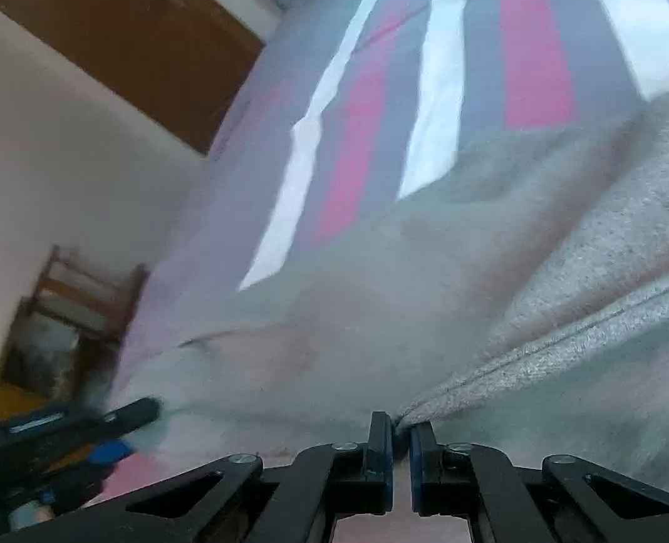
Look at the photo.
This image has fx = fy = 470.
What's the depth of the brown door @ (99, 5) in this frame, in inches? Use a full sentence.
In this image, the depth of the brown door @ (99, 5) is roughly 70.5 inches.

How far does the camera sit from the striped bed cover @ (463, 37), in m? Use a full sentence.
The camera sees the striped bed cover @ (463, 37) at a depth of 0.431 metres.

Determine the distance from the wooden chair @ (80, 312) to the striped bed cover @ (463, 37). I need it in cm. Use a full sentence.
Measured point to point, the wooden chair @ (80, 312) and the striped bed cover @ (463, 37) are 208.7 centimetres apart.

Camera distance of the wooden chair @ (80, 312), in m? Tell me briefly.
The depth of the wooden chair @ (80, 312) is 1.979 metres.

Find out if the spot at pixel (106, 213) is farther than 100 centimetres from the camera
yep

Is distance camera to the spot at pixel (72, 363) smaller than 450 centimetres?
yep

